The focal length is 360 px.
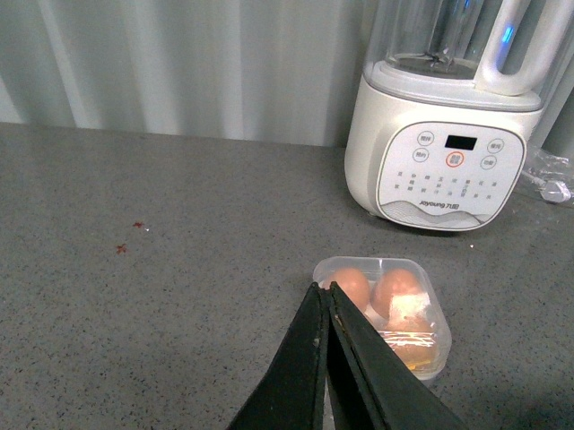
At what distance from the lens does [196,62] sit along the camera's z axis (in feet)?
1.990

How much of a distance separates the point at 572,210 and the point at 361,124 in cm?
37.8

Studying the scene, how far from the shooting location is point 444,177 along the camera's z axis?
394 millimetres

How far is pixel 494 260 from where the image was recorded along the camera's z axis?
428mm

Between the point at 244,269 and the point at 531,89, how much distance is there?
14.08 inches

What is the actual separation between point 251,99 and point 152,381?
500mm

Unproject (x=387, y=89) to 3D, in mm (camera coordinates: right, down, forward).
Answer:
(110, -142, 386)

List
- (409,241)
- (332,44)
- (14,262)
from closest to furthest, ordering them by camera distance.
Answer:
(14,262) → (409,241) → (332,44)

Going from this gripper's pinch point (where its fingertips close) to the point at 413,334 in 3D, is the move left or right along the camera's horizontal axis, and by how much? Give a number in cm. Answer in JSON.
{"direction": "right", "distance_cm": 8.1}

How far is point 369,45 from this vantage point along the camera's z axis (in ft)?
1.474

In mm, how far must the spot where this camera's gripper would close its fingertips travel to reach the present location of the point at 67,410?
246

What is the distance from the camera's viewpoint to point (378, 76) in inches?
16.01

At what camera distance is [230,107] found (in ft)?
2.118

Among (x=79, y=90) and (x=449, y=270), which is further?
(x=79, y=90)

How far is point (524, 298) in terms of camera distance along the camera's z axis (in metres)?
0.375

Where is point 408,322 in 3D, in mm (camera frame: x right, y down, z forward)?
(89, 75, 261)

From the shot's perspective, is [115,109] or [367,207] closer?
[367,207]

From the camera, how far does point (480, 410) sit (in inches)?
10.68

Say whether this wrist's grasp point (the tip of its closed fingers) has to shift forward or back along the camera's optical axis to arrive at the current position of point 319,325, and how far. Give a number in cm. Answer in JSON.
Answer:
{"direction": "back", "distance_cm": 2.3}

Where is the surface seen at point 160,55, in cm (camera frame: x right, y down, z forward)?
(-21.2, -27.9, 60.0)

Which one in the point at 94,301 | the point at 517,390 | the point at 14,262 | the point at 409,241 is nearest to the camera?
the point at 517,390

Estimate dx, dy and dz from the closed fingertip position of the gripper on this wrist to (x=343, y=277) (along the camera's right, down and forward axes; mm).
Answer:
(38, 26, 199)

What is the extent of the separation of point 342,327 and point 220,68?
612mm

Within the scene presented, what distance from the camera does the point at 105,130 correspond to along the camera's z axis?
2.260 feet

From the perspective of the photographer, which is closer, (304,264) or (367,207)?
(304,264)

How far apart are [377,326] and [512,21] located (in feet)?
1.124

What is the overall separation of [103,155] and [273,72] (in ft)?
1.050
